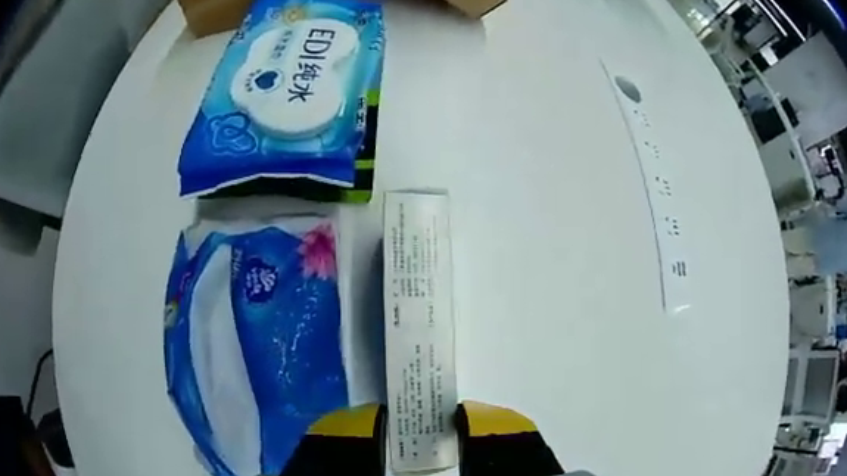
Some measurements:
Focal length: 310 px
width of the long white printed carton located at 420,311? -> ~2.7 cm
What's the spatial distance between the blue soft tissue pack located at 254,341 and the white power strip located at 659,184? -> ~34.8 cm
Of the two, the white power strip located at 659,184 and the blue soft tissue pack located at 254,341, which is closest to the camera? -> the blue soft tissue pack
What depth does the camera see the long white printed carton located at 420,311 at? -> ~12.1 cm
